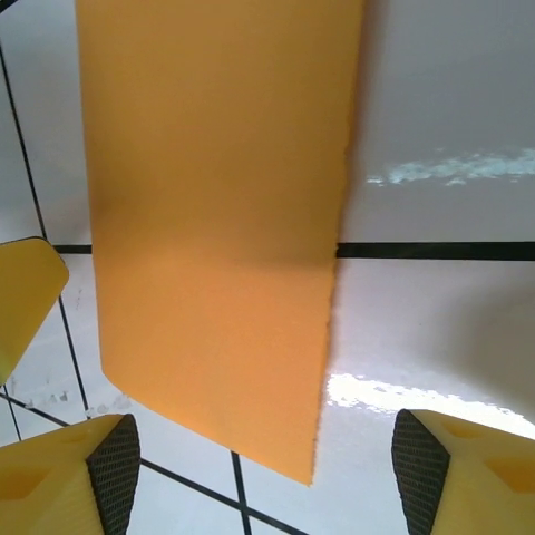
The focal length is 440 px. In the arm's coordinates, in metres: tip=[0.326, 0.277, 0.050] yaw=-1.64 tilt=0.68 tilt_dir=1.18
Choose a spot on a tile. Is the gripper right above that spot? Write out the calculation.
Tile: pixel (460, 158)
Where the gripper would land: (346, 368)
Gap right in the image: about 0.025 m
Gap up in the image: about 0.056 m
Image right, in the arm's axes = (cos(yaw), sin(yaw)) = (cos(-1.64), sin(-1.64)) = (-0.069, -0.998)
Image up, in the arm's axes = (-sin(yaw), cos(yaw)) = (0.998, -0.069)
Move = gap right * image right + gap up * image up = 0.025 * (-0.069, -0.998) + 0.056 * (0.998, -0.069) = (0.054, -0.029) m
Target = tip + move = (0.326, 0.277) + (0.054, -0.029) = (0.380, 0.248) m
Length of the move = sqrt(0.054^2 + (-0.029)^2) = 0.061 m
Lined up (within 0.02 m)? 0.061 >= 0.02, so no
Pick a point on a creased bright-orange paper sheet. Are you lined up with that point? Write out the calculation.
Creased bright-orange paper sheet: pixel (217, 100)
Where the gripper would land: (346, 368)
Gap right in the image: about -0.040 m
Gap up in the image: about 0.071 m
Image right, in the arm's axes = (cos(yaw), sin(yaw)) = (cos(-1.64), sin(-1.64)) = (-0.069, -0.998)
Image up, in the arm's axes = (-sin(yaw), cos(yaw)) = (0.998, -0.069)
Move = gap right * image right + gap up * image up = -0.040 * (-0.069, -0.998) + 0.071 * (0.998, -0.069) = (0.074, 0.035) m
Target = tip + move = (0.326, 0.277) + (0.074, 0.035) = (0.400, 0.312) m
Length of the move = sqrt(0.074^2 + 0.035^2) = 0.082 m
Lined up (within 0.02 m)? 0.082 >= 0.02, so no
